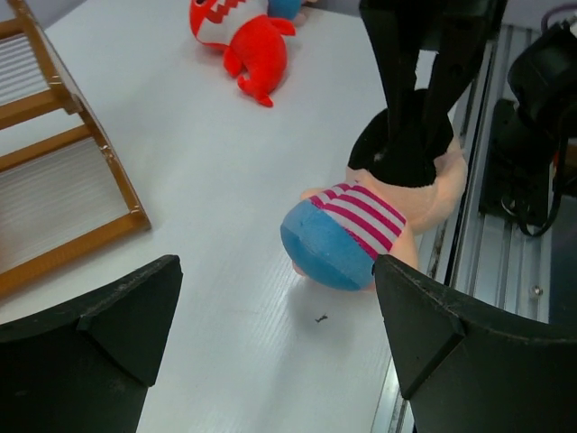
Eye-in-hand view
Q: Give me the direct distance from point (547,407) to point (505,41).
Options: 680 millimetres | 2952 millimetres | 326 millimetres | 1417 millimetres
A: 680 millimetres
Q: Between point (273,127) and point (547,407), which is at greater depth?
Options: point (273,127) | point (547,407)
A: point (273,127)
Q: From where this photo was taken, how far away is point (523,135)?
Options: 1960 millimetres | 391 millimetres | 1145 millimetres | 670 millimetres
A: 391 millimetres
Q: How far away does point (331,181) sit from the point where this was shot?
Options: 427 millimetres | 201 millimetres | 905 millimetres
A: 427 millimetres
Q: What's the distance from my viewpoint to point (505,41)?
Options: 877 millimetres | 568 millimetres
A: 568 millimetres
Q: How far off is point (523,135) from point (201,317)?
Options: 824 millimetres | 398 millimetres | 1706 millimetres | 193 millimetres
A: 398 millimetres
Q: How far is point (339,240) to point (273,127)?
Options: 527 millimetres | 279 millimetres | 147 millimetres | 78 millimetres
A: 279 millimetres
